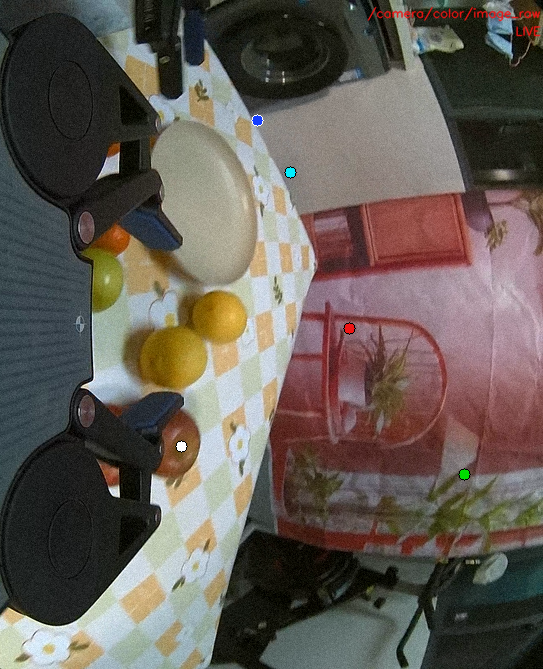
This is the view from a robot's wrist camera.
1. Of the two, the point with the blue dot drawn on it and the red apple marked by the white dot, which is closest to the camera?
red apple marked by the white dot
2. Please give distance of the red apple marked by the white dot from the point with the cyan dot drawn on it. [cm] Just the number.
124.2
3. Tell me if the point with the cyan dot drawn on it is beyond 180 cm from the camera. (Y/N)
N
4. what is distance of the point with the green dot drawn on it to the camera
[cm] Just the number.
72.8
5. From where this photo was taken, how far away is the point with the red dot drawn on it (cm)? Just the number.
89.2
